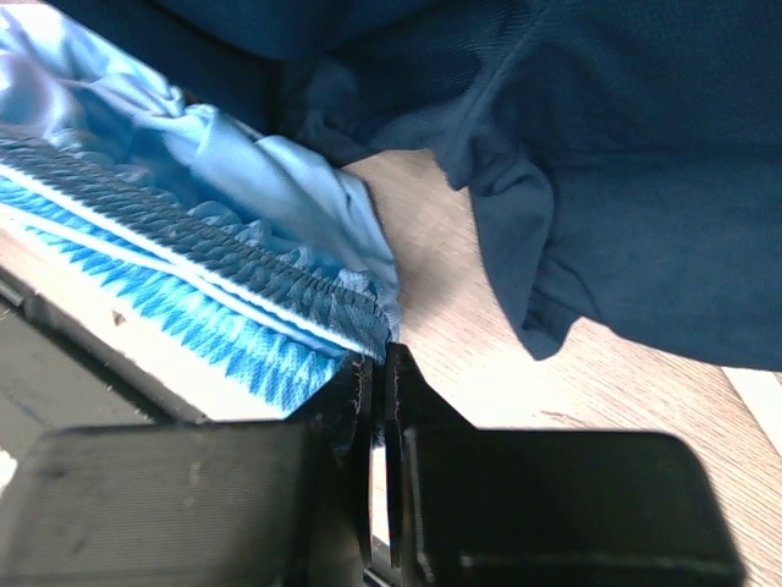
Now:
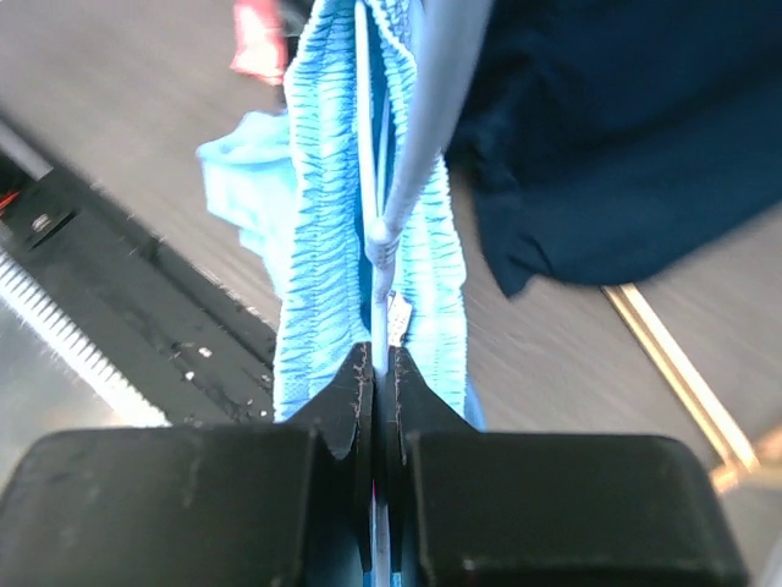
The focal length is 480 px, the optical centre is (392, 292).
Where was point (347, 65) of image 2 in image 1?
out of view
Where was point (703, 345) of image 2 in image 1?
out of view
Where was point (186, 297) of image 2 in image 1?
[87, 371]
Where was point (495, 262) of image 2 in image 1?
[509, 305]
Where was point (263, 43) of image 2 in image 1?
out of view
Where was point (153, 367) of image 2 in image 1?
hidden
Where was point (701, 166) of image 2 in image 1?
out of view
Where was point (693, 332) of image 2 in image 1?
out of view
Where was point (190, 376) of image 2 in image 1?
hidden
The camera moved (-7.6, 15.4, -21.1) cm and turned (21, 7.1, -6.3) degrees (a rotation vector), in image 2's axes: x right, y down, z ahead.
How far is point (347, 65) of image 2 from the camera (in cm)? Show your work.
Match in image 1: out of view, so can't triangulate
Depth ≈ 15.9 cm
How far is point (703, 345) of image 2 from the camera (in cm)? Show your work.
Match in image 1: out of view, so can't triangulate
Depth ≈ 48.7 cm
